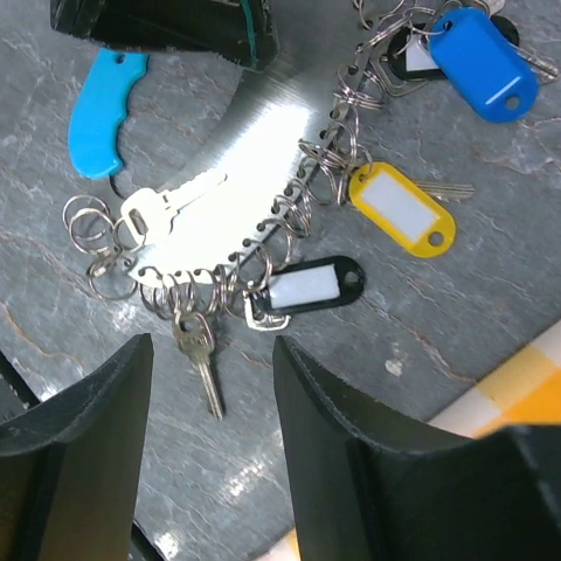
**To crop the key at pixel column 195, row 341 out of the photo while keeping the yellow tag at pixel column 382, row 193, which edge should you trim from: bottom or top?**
bottom

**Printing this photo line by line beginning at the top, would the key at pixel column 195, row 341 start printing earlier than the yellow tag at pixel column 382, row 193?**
no

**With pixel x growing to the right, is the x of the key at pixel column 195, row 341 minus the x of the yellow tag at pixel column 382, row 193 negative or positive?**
negative

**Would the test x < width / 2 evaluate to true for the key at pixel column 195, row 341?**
yes

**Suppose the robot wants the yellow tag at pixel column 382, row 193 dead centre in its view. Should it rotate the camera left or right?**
right

